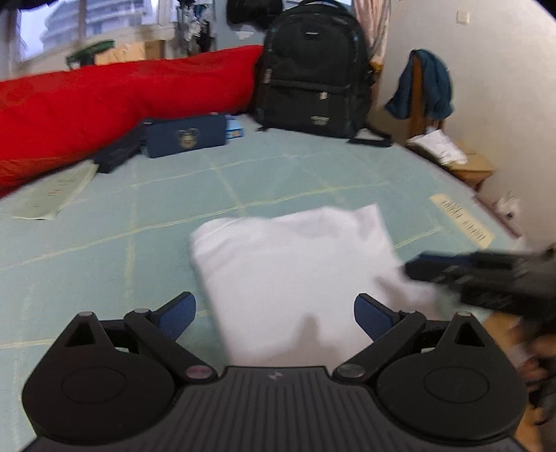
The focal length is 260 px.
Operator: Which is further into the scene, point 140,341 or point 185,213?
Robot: point 185,213
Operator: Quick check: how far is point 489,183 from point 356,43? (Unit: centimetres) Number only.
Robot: 122.2
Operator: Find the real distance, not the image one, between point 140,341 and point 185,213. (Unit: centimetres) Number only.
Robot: 30.9
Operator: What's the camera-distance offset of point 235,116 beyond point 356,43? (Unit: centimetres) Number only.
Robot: 23.2
